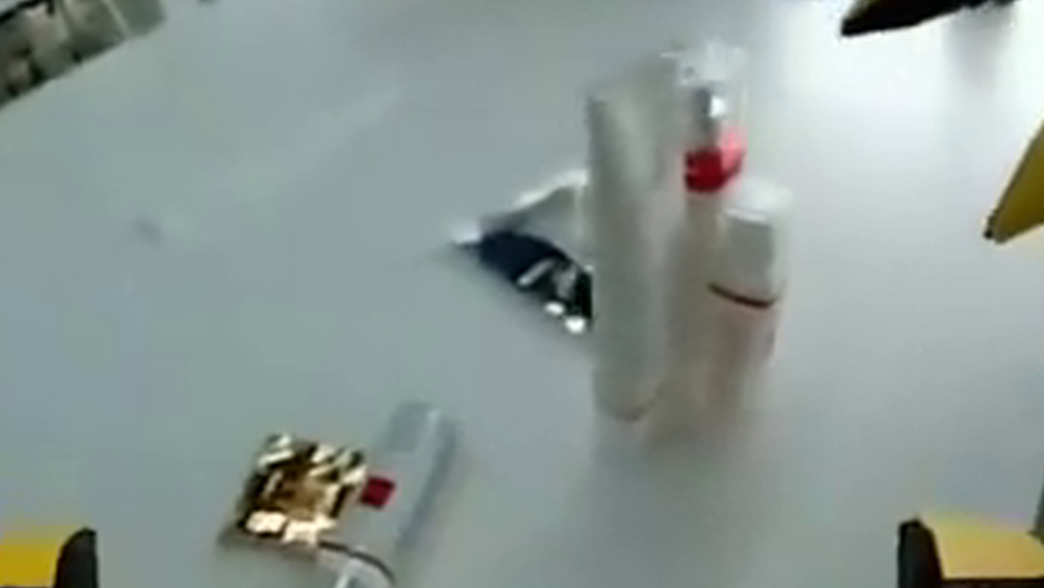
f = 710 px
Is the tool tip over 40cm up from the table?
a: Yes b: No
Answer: b: No
